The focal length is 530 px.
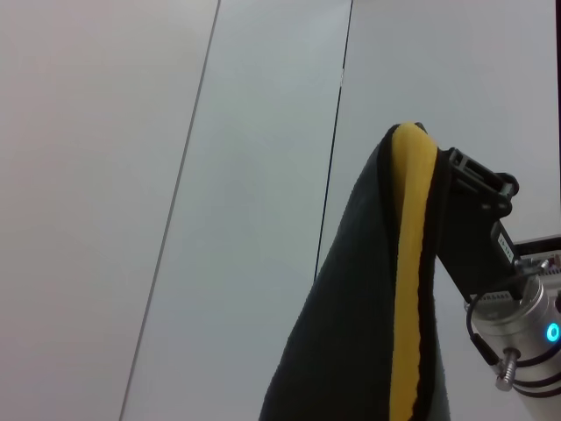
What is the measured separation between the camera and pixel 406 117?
103.8 cm

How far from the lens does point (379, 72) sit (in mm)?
1112

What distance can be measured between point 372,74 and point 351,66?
0.055m

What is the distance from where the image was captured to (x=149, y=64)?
1.929ft

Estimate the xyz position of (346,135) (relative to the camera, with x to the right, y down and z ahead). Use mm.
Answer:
(144, -155, 1066)

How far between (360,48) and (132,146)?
0.740 metres

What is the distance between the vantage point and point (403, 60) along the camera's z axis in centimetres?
110.5

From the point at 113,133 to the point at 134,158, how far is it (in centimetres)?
3.5

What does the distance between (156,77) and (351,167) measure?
0.517 meters

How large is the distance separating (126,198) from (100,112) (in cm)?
9.0

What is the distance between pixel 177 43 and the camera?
632 mm

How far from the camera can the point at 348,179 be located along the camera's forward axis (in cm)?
101.8

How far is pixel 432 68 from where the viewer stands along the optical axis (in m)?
1.068

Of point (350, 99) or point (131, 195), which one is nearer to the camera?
point (131, 195)

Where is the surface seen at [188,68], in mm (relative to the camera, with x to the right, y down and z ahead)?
(-104, -175, 651)

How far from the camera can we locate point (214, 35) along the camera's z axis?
0.698m

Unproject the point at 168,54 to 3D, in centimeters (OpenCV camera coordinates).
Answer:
(-12.2, -18.2, 61.7)

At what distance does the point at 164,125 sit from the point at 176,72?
0.071 meters

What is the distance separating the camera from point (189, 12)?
653 mm
